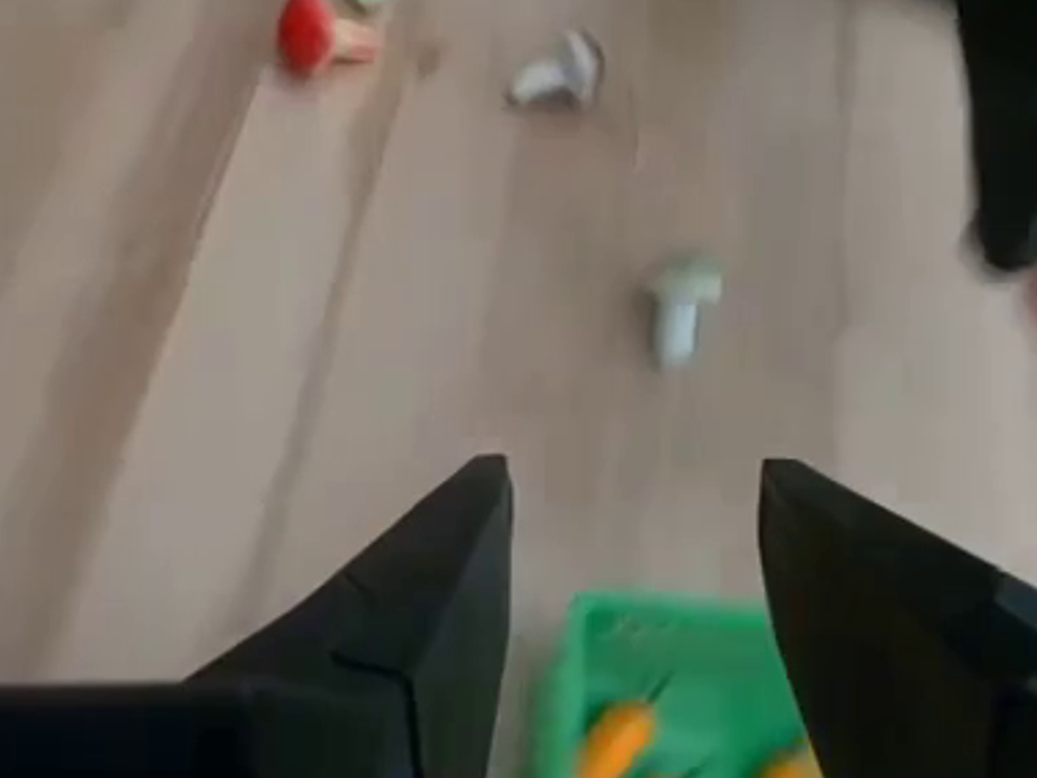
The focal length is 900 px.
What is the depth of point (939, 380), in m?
0.365
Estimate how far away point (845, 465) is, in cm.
33.4
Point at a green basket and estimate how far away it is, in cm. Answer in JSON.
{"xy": [683, 652], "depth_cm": 25.5}
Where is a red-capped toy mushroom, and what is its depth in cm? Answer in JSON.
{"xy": [320, 39], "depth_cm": 30.0}
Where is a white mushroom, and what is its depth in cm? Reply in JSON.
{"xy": [559, 78], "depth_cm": 33.8}
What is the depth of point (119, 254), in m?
0.268
